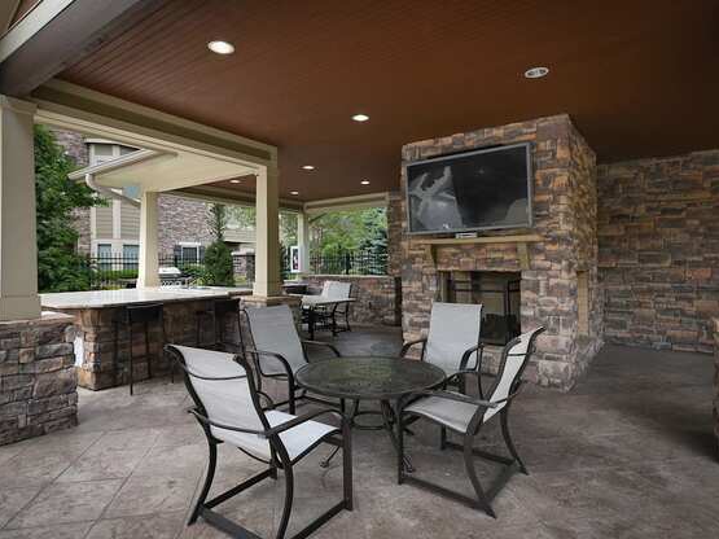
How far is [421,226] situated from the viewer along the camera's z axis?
5.13m

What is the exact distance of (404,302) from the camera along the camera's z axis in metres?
5.60

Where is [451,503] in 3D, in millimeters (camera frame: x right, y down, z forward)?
(495, 1262, 2292)

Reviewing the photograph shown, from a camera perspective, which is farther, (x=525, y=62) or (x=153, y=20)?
(x=525, y=62)

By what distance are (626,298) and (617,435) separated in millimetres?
3882

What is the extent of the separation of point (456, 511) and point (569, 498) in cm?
66

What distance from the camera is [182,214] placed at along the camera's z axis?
49.3 feet

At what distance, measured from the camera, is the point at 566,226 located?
440cm

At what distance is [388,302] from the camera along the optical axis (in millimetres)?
8831

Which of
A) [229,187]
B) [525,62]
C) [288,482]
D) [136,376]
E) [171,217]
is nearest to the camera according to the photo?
[288,482]

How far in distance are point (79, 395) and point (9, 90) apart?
283cm

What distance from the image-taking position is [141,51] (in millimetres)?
3025

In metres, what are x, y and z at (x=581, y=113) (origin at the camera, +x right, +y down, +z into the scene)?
(2.23, -1.57, 4.29)

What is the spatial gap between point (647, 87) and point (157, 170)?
6277 mm

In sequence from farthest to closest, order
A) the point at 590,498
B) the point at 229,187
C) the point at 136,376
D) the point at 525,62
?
the point at 229,187
the point at 136,376
the point at 525,62
the point at 590,498

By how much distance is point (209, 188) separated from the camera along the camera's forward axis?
8.27m

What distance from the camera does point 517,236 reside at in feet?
14.8

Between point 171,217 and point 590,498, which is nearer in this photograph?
point 590,498

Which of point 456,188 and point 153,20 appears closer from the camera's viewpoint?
point 153,20

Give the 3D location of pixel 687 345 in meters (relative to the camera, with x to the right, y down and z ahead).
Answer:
(4.60, 1.06, 5.98)

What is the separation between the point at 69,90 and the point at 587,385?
222 inches

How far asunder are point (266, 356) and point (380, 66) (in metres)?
2.49

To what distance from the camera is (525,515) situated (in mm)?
2192
